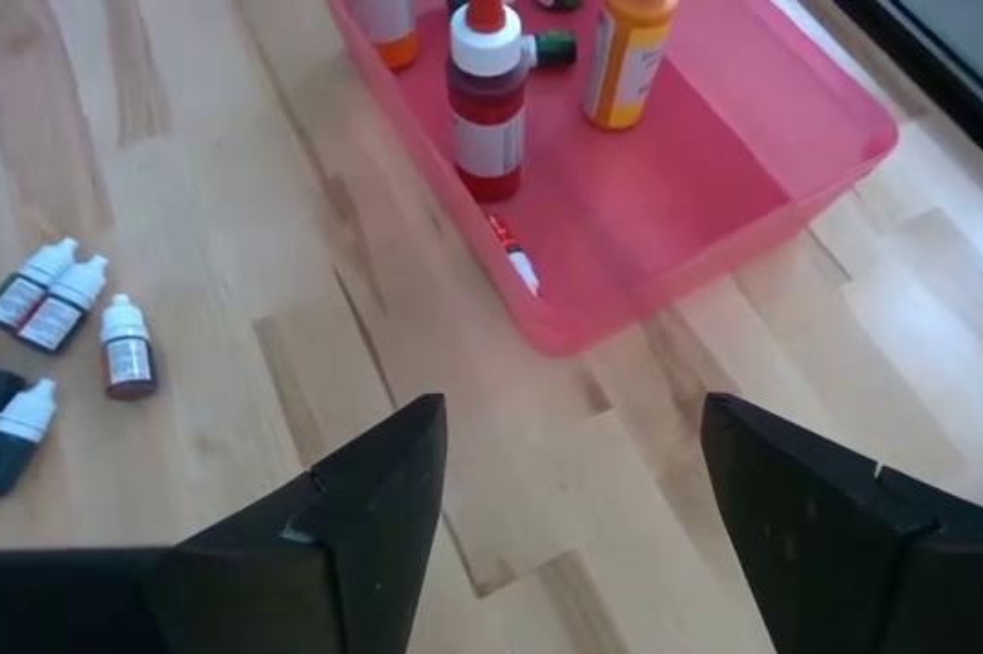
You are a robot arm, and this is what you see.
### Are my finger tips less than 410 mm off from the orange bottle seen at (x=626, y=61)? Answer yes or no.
Yes.

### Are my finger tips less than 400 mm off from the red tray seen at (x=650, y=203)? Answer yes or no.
Yes.

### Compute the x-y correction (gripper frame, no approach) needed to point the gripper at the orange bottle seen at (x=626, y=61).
34 mm to the right / 75 mm up.

